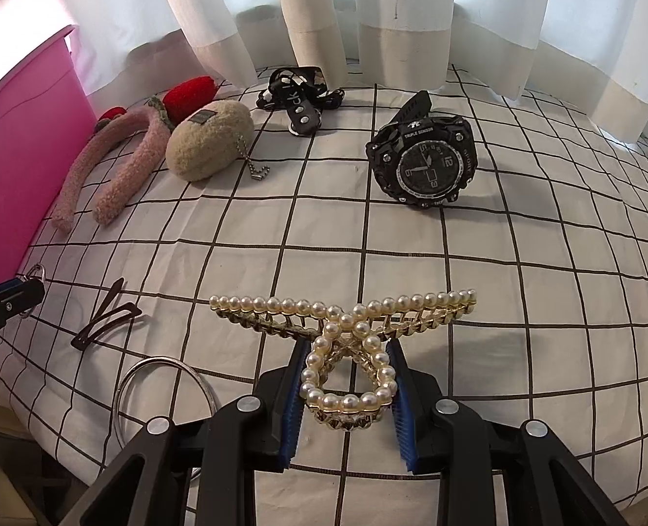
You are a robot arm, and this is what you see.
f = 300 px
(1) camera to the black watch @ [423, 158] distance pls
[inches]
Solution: About 6.0 in
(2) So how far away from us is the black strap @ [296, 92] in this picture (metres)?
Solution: About 0.230 m
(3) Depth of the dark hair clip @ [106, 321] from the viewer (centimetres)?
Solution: About 16.7 cm
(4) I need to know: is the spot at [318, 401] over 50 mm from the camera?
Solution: Yes
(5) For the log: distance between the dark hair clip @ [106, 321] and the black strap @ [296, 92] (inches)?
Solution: About 9.2 in
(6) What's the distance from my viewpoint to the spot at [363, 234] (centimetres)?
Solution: About 17.6 cm
